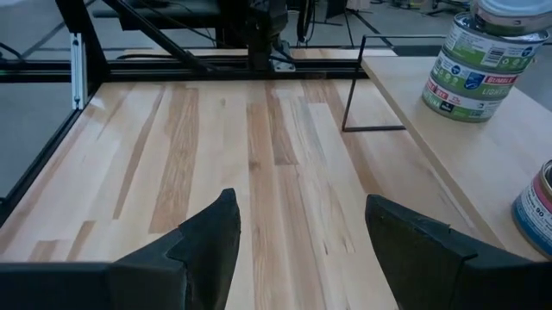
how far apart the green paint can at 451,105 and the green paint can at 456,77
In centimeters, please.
3.3 centimetres

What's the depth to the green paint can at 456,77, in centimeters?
30.1 centimetres

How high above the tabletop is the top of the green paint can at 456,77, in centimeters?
20.6 centimetres

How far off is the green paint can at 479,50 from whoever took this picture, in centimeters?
27.5 centimetres

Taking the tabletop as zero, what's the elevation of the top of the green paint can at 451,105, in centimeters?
17.3 centimetres

